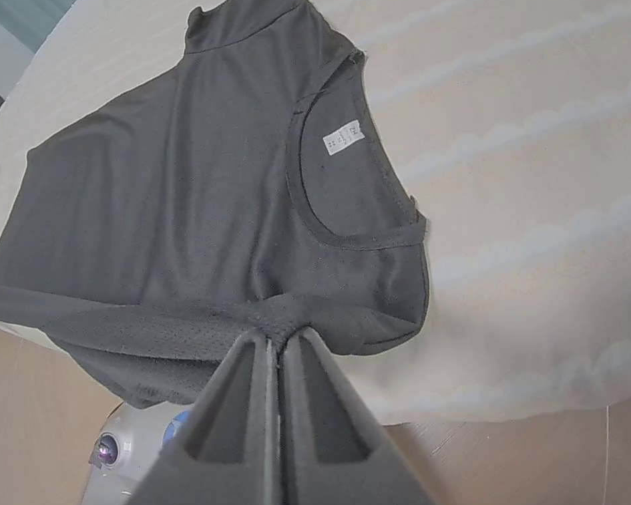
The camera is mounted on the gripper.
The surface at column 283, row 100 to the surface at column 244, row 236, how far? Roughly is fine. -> Estimated: 13 centimetres.
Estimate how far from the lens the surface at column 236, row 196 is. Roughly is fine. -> Around 28 centimetres.
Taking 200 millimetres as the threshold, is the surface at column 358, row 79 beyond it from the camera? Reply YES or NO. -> YES
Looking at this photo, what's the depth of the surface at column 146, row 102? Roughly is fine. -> It's roughly 40 centimetres from the lens.
